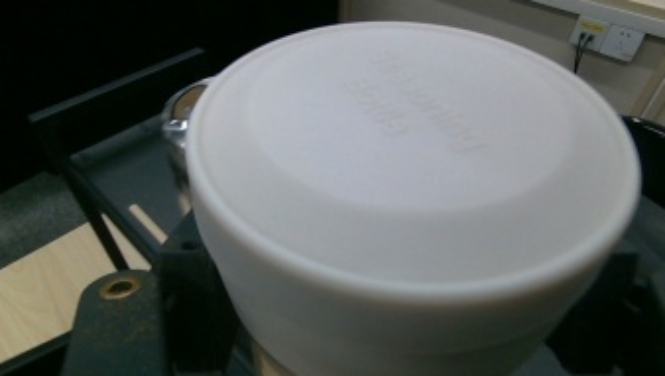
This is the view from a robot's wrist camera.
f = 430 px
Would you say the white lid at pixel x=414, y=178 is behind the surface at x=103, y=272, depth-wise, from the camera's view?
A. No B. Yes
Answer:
A
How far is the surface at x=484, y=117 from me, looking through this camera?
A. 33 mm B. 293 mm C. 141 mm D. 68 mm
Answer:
D
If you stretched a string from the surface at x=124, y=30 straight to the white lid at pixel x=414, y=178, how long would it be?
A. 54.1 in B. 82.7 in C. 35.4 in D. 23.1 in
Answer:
A
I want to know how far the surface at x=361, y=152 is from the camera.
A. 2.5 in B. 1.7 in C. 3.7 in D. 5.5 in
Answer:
A
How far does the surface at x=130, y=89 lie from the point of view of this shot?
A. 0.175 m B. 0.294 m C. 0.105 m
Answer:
B
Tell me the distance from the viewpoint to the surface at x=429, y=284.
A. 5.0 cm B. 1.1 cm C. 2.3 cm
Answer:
A
